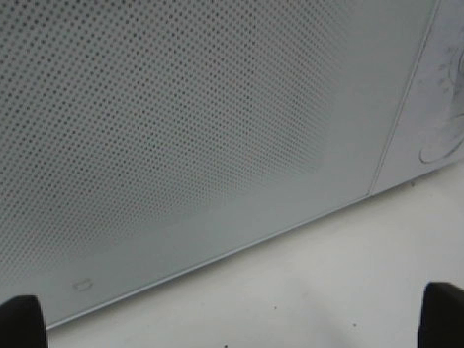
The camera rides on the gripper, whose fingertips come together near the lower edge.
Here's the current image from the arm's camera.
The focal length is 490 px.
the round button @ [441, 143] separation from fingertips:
22.5cm
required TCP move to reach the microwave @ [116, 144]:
left 4.4cm, up 3.1cm, forward 8.5cm
